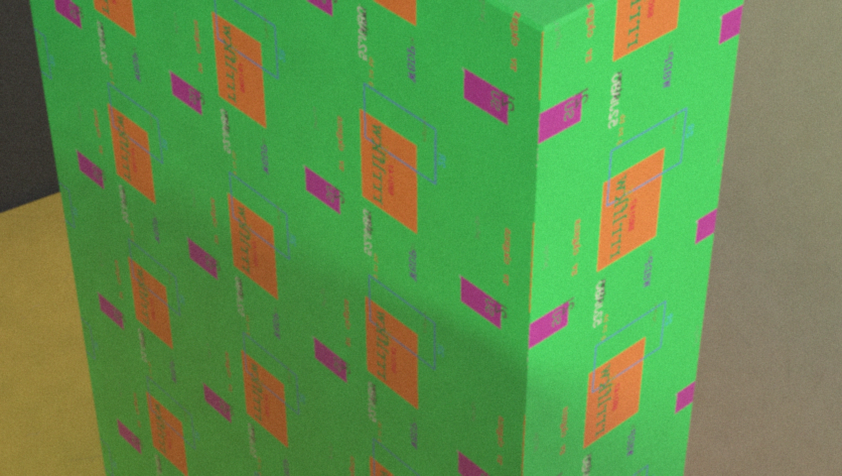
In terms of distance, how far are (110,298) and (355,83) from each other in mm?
176

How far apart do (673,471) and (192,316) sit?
0.446 feet

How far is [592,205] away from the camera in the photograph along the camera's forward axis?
360mm

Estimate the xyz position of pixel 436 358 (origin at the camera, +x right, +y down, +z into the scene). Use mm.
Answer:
(3, 26, 399)

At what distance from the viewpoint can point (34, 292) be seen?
2.313 ft

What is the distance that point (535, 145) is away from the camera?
338 millimetres

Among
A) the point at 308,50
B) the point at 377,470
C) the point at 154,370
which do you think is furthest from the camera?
the point at 154,370

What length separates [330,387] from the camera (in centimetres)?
44.4

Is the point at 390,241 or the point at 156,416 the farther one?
the point at 156,416

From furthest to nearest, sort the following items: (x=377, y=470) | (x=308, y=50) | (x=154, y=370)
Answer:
(x=154, y=370)
(x=377, y=470)
(x=308, y=50)

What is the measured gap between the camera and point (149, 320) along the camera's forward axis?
51.2 cm

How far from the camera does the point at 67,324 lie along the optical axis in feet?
2.264

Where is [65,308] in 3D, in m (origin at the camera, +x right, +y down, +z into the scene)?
(-0.136, 0.027, 0.697)

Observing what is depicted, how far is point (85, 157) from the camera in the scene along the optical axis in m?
0.497

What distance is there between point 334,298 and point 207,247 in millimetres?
54

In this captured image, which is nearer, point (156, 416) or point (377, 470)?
point (377, 470)

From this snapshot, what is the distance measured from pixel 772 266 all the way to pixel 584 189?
0.390 meters

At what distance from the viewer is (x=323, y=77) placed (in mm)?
385

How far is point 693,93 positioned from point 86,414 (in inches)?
13.71

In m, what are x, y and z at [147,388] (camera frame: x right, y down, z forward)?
(-0.080, 0.044, 0.534)

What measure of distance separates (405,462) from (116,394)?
0.502 ft

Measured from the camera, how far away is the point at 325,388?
1.465 ft
